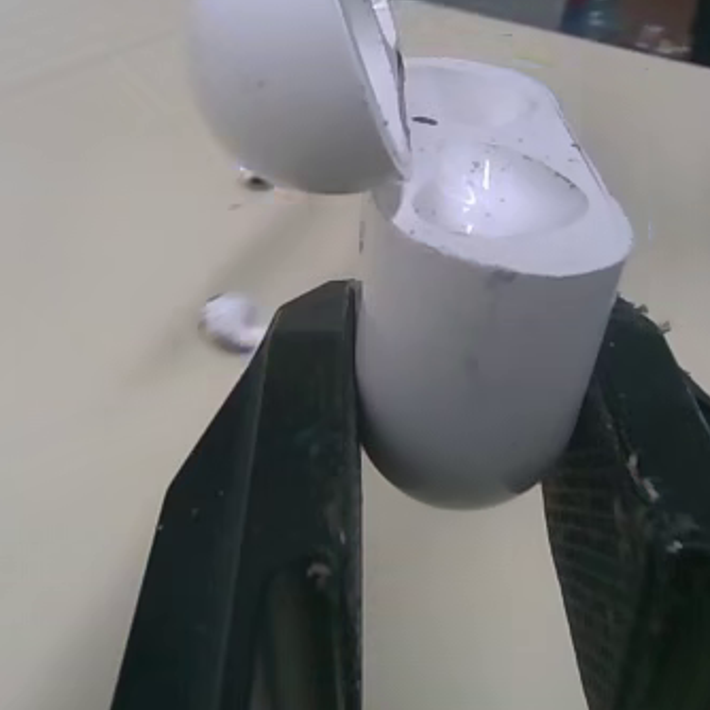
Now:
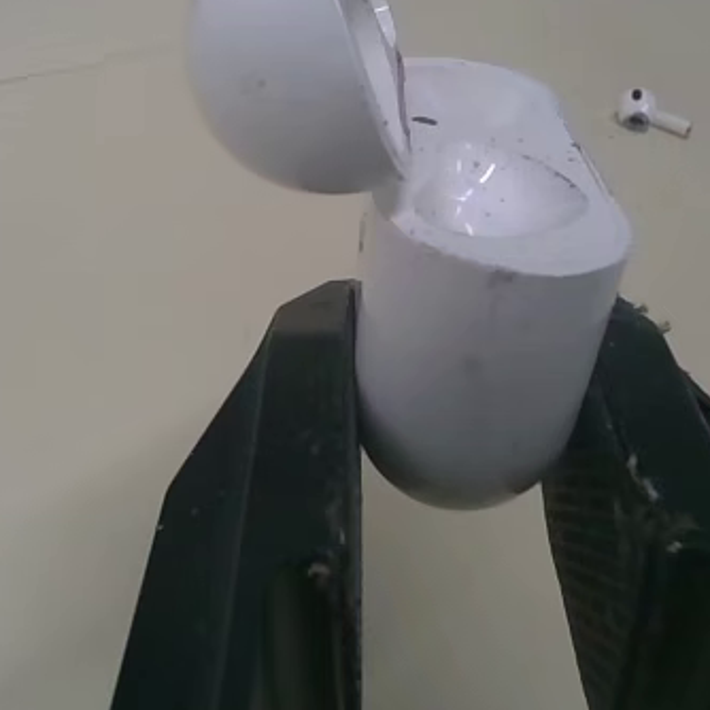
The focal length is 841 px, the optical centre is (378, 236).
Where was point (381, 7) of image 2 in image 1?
moved
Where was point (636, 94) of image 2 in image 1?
hidden
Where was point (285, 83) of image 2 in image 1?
moved
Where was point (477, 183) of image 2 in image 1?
moved
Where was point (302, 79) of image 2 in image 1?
moved
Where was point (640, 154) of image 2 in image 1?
[267, 216]
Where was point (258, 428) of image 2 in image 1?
on the gripper
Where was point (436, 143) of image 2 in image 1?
moved
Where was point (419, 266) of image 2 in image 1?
moved
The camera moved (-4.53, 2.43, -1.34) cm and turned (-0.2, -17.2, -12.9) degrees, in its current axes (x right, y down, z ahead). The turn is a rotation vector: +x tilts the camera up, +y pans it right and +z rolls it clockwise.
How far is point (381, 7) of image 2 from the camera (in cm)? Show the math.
Same point in image 1: it moved, so can't triangulate
Depth ~ 7.7 cm
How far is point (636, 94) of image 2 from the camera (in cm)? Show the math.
Same point in image 1: hidden, so can't triangulate
Depth ~ 33.5 cm
